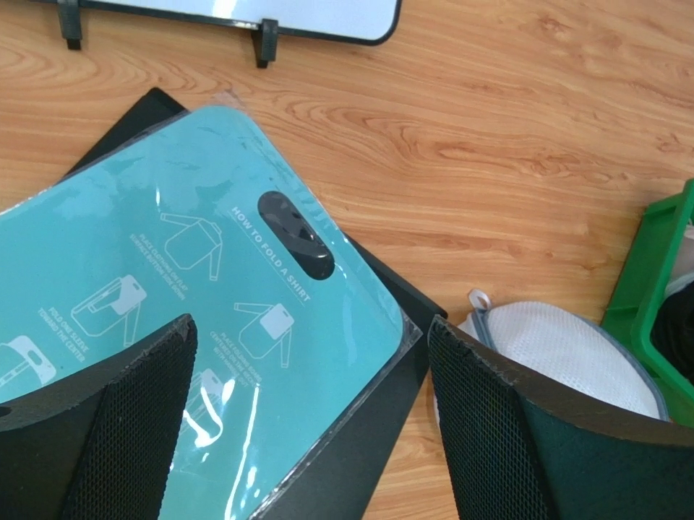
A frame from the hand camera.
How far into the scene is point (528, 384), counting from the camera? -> 9.3 cm
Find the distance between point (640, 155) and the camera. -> 63.0 cm
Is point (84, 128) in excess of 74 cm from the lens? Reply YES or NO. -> NO
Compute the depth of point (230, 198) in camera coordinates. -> 35.9 cm
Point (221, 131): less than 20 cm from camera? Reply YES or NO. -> NO
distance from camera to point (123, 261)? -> 31.0 cm
